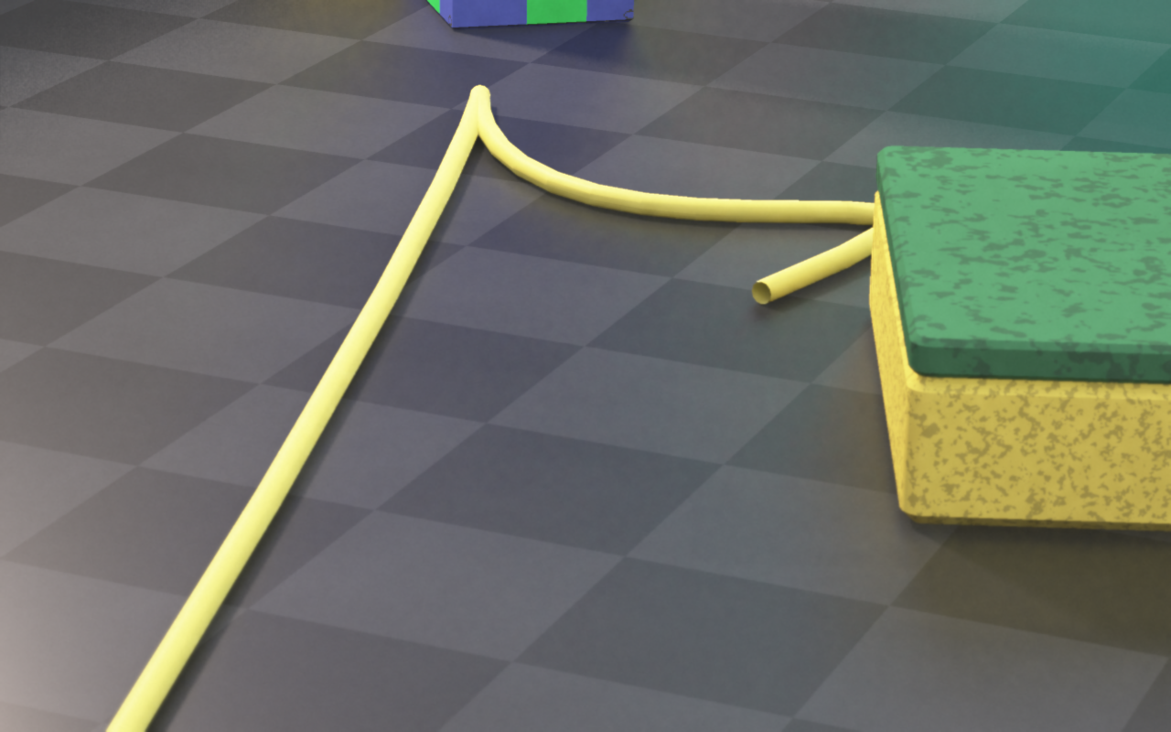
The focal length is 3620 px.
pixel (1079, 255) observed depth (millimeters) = 556
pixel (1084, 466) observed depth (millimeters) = 524
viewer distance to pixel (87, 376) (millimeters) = 580
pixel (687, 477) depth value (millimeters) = 545
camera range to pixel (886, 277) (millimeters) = 574
